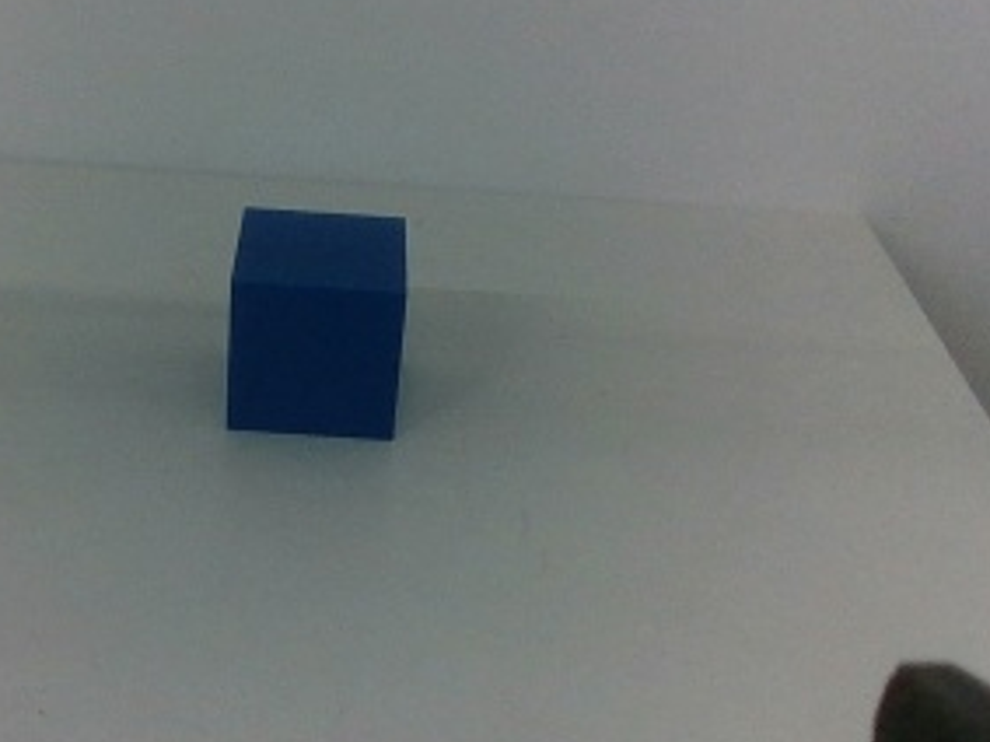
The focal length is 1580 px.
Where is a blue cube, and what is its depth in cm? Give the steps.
Position in the image: (320, 323)
Opposite edges: (310, 436), (325, 216)
Span in the image = √((325 − 310)² + (436 − 216)²) = 221 px
Real span ≈ 6.7 cm
Distance from the camera = focal length × real span / span in the image = 1580 × 6.7 / 221 = 47.9 cm
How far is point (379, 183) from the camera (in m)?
0.650
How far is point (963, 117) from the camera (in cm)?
63.0
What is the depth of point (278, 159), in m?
0.647
